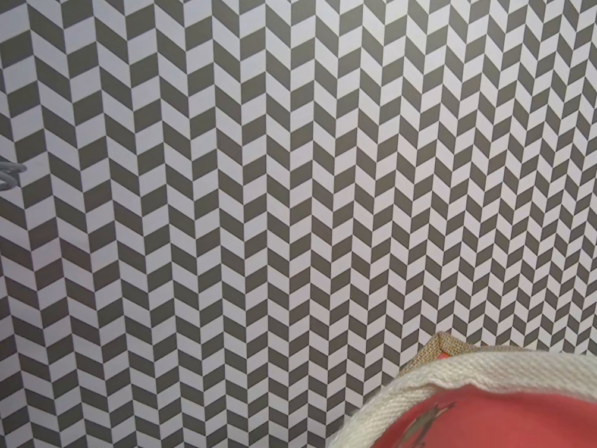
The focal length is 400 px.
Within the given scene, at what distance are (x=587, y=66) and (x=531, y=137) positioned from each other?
0.110 m

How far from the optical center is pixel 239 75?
47.5 centimetres

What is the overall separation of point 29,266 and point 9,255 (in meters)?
0.018

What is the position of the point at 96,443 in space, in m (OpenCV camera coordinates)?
(-0.225, 0.243, 0.529)

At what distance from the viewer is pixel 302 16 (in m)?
0.465

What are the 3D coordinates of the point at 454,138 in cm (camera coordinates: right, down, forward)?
(19.6, -10.2, 48.3)

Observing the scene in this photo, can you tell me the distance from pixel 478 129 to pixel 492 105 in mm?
33

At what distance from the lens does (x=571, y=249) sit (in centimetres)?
50.4

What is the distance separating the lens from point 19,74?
18.68 inches

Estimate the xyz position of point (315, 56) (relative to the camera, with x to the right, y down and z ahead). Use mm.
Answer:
(26, -168, 471)

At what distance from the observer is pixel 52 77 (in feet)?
1.559

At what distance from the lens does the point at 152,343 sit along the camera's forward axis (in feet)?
1.685

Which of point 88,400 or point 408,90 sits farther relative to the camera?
point 88,400

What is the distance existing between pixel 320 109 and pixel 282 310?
0.749ft

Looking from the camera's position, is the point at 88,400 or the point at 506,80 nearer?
the point at 506,80

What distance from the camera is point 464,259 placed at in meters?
0.509

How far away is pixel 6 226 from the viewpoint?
0.494 m

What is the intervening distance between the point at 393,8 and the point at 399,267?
282 mm

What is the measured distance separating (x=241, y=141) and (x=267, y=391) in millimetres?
287

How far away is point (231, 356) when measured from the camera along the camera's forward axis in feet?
1.701
